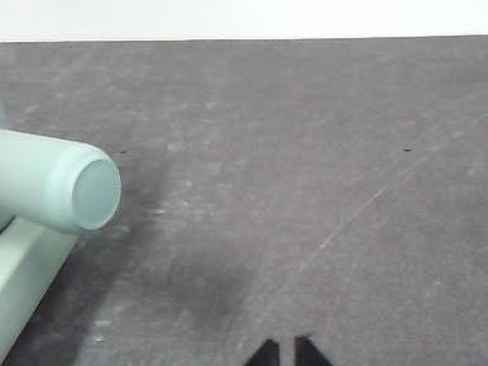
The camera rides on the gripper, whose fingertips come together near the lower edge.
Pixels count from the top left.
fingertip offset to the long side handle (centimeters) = 10 left, 2 up, 8 forward
